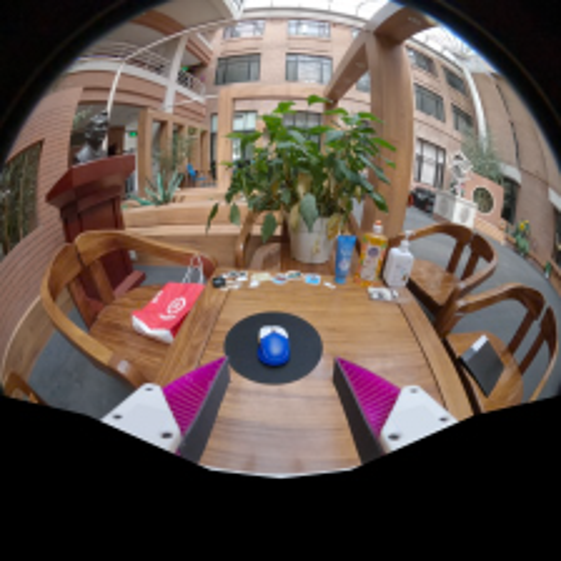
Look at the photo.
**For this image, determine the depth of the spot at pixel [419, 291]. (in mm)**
1026

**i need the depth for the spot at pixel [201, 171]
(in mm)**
6054

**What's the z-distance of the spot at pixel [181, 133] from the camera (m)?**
5.296

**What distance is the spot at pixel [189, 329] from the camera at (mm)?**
484

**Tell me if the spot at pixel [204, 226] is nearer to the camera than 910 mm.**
no

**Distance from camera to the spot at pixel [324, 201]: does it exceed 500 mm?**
yes

